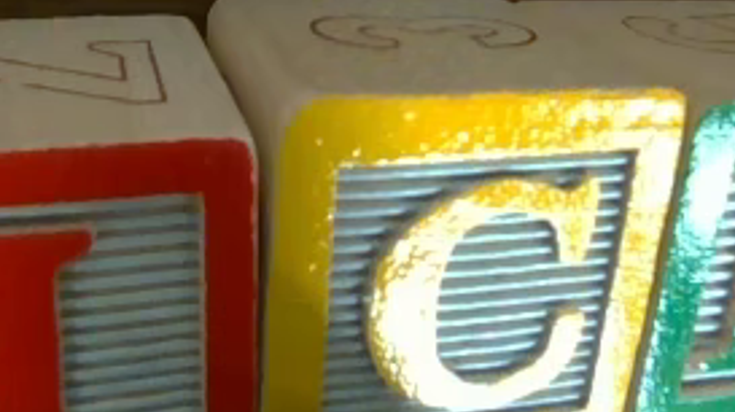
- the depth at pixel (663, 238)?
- 6.8 centimeters.
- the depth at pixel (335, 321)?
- 6.2 centimeters.
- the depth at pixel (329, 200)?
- 5.8 centimeters.
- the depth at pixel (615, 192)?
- 6.4 centimeters.
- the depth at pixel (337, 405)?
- 6.5 centimeters.
